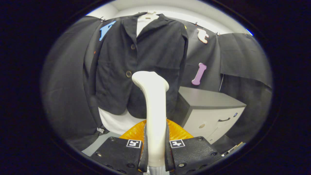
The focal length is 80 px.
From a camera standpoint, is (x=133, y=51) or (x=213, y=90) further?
(x=213, y=90)

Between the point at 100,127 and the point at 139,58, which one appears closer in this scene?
the point at 139,58

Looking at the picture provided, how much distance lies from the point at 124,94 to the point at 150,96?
0.184 m

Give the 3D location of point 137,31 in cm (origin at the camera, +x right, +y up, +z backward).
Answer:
(-8.5, 28.1, -23.9)

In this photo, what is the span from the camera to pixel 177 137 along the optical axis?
0.245 feet

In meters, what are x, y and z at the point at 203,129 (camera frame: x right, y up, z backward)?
(0.222, -0.226, -0.280)

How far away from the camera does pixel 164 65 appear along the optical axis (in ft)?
0.921

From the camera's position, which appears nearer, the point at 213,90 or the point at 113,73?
the point at 113,73

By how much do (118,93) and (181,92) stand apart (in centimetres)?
29.3

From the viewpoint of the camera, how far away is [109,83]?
260mm

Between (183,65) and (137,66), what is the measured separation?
19.5 cm

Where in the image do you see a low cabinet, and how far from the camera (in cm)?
(211, 109), 24.3 cm

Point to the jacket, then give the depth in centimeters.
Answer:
[143,63], 26.7 centimeters

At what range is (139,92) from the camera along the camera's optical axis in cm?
28.6

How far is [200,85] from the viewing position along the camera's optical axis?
2.865 feet

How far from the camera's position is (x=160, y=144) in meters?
0.077

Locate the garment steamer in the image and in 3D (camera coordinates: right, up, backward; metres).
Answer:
(153, 107), at (-0.006, -0.031, -0.113)

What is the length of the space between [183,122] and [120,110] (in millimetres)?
248

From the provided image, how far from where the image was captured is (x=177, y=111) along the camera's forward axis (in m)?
0.320

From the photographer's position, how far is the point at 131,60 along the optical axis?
0.845ft
